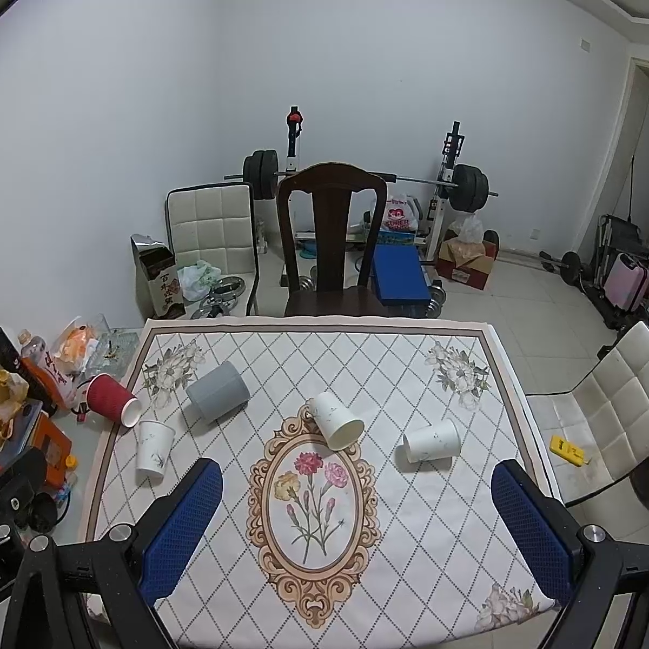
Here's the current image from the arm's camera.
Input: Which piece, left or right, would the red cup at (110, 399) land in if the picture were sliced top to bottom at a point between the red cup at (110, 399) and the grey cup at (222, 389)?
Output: left
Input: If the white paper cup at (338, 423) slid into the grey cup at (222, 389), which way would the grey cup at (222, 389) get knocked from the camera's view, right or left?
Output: left
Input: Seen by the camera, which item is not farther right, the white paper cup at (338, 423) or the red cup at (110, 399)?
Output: the red cup
